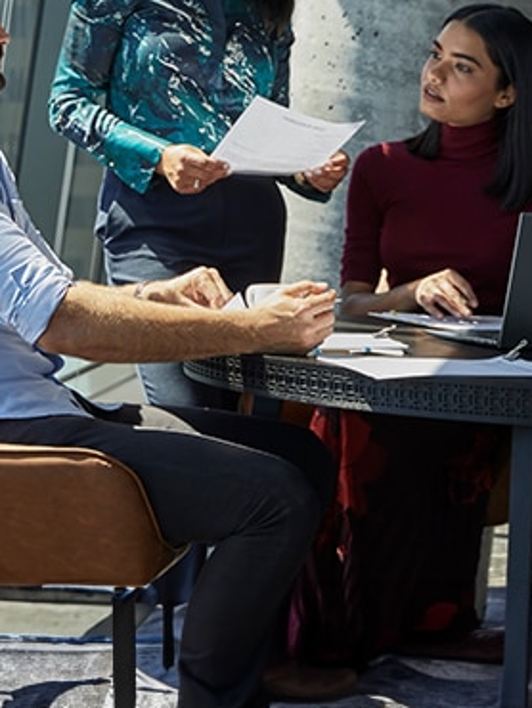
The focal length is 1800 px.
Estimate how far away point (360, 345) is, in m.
3.064
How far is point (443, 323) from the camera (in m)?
3.416
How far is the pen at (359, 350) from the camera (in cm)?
300.6
